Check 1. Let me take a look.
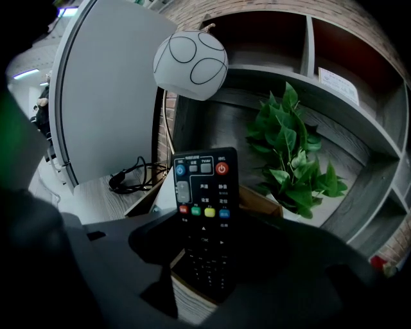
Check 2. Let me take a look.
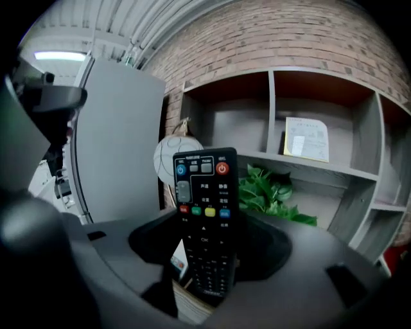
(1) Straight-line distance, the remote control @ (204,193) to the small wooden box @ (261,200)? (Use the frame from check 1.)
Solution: Roughly 15.0 cm
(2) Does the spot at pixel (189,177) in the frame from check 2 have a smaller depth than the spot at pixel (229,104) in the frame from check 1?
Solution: Yep
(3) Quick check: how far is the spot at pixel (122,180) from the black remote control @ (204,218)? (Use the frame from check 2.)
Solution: Roughly 63.9 cm
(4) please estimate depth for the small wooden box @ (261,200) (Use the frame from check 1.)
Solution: Roughly 16.9 cm
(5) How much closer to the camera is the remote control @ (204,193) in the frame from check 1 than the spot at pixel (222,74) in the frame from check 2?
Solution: 29.9 cm
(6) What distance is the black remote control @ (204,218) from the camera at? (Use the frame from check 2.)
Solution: Roughly 7.5 cm
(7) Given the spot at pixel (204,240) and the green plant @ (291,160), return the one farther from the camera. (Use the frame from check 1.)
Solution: The green plant @ (291,160)
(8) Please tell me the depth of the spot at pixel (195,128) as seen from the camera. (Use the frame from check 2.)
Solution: Roughly 42.0 cm
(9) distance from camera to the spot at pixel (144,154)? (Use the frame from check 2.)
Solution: Roughly 54.9 cm
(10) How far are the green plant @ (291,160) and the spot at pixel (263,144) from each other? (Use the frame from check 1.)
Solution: Roughly 8.2 cm
